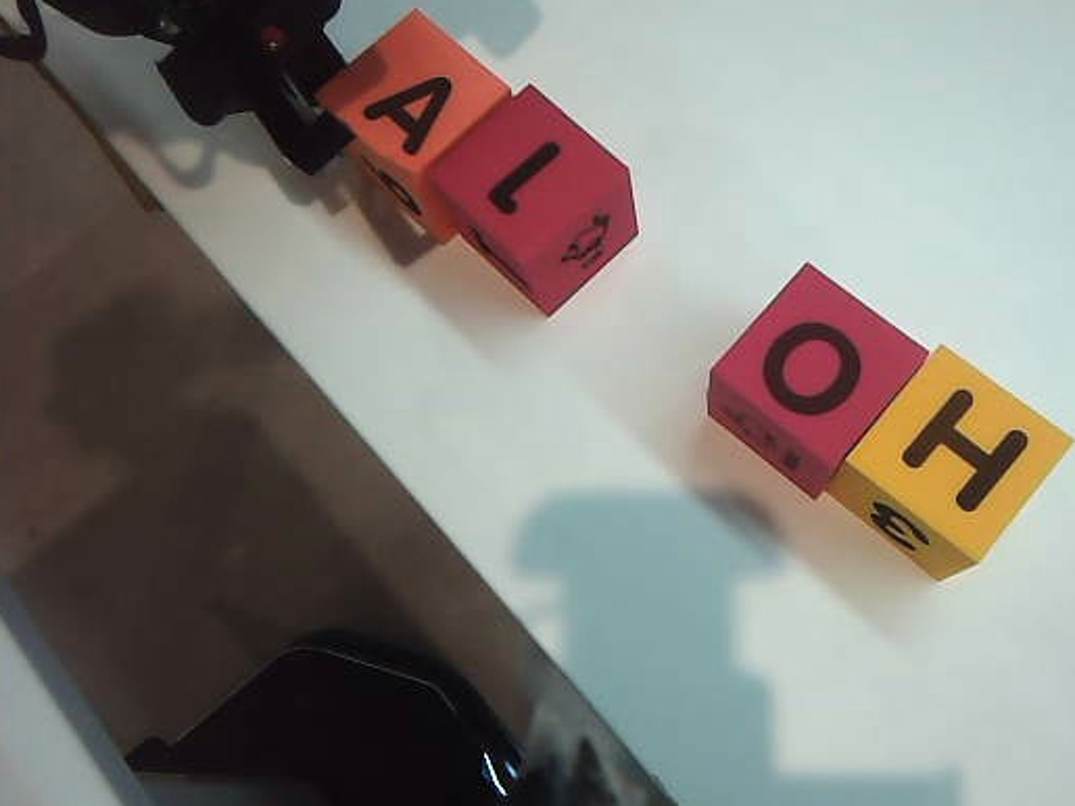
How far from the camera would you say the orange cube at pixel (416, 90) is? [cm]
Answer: 33.8 cm
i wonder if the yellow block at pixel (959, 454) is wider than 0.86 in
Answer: yes
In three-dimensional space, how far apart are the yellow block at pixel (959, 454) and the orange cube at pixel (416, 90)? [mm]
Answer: 223 mm
